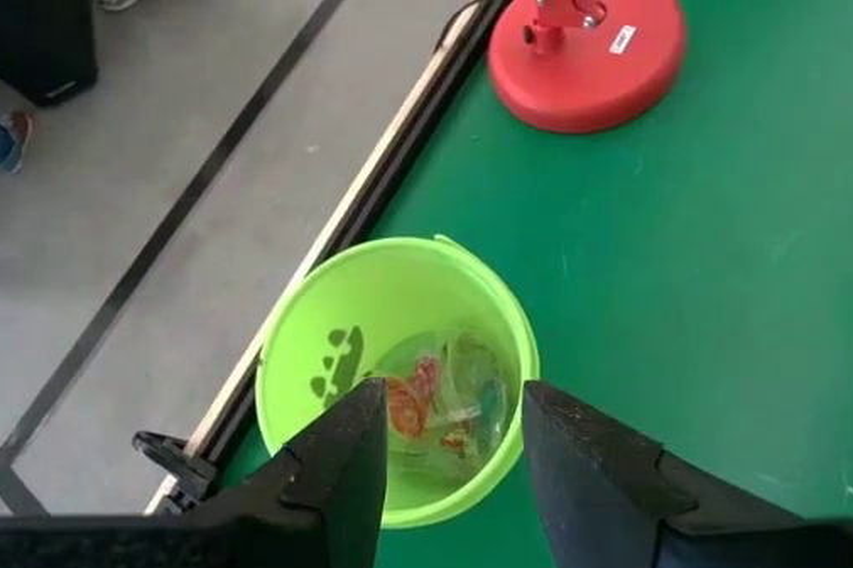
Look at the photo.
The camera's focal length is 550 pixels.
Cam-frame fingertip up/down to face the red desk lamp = up
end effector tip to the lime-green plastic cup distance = 9.3 in
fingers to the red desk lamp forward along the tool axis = 14.1 in
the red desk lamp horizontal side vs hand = right
